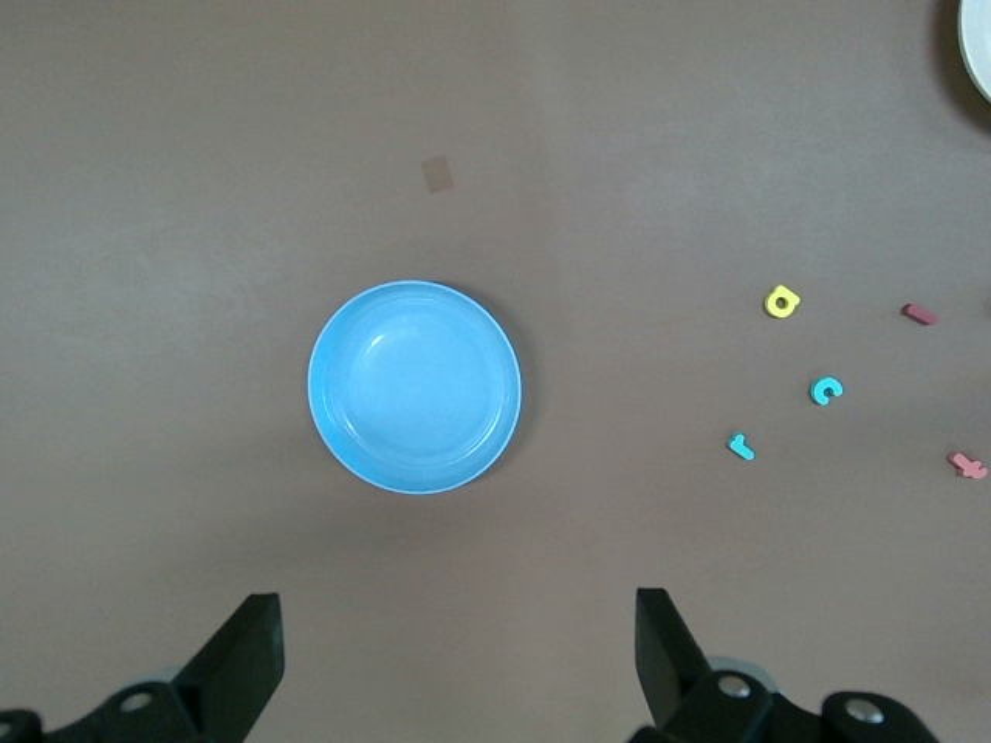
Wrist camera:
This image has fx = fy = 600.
Depth of the blue plate from the viewer?
a) 94.5 cm
b) 56.8 cm
b)
Edge to edge, how wide is the blue plate?
a) 33.3 cm
b) 20.0 cm
b)
